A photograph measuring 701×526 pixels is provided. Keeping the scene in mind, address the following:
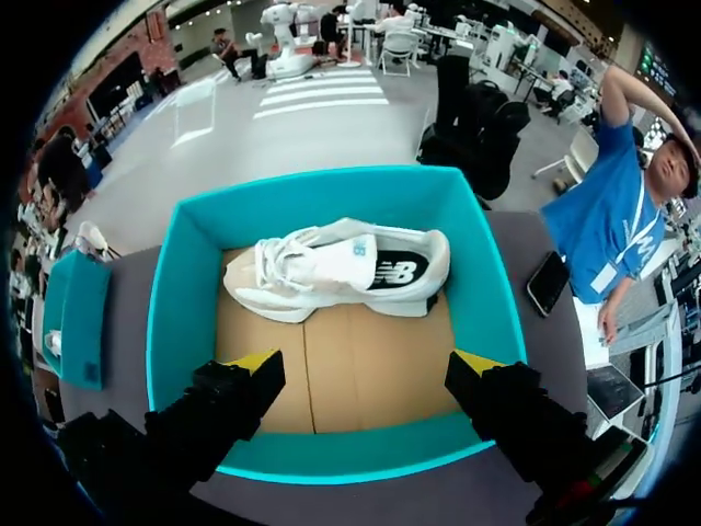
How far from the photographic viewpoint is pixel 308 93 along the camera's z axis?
209.0 centimetres

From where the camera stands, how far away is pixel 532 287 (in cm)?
33.6

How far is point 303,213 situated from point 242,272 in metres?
0.112

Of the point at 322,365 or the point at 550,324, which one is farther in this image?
the point at 550,324

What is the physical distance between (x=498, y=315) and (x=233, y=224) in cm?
35.0

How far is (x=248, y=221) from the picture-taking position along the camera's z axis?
0.286 metres

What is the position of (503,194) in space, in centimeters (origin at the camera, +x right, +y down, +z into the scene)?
(105.1, -57.5, 148.5)

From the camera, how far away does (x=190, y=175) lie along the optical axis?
1.225 metres

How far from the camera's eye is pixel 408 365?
28.7 cm

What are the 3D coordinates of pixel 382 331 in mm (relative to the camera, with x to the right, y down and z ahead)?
(22, 84, 304)

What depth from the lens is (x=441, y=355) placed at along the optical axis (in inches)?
11.54

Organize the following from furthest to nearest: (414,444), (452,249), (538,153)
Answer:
1. (538,153)
2. (452,249)
3. (414,444)

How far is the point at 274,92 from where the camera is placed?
214.8cm

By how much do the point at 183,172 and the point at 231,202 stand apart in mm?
1728

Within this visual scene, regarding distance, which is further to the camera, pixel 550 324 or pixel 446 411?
pixel 550 324

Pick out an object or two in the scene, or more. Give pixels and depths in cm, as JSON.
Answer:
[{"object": "brown cardboard floor", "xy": [362, 363], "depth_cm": 28.6}]

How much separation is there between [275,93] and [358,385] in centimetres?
322.5

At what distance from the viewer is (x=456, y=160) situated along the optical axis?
897mm
